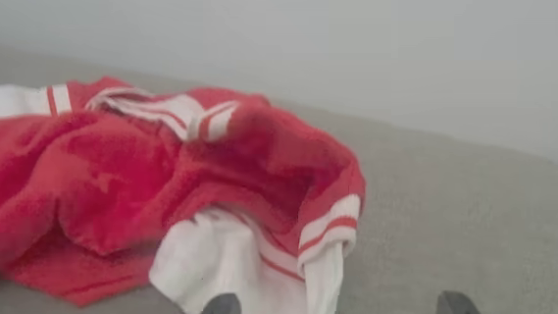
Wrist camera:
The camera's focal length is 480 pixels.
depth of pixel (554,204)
313 millimeters
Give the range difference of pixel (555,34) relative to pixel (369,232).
170 millimeters
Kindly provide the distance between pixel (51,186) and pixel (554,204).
302 millimeters
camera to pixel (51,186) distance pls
202 millimeters
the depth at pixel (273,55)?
516 millimeters
